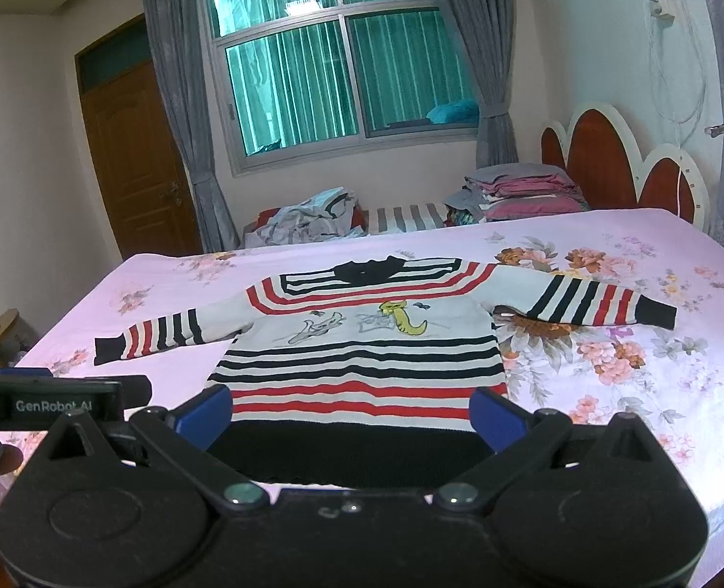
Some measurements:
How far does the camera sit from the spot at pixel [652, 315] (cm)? 45.6 cm.
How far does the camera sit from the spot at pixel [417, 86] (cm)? 203.4 cm.
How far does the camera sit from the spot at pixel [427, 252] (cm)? 82.7 cm.
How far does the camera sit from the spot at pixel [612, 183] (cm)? 125.4 cm.
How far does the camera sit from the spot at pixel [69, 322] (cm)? 76.8 cm.
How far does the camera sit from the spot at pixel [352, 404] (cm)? 43.8 cm.
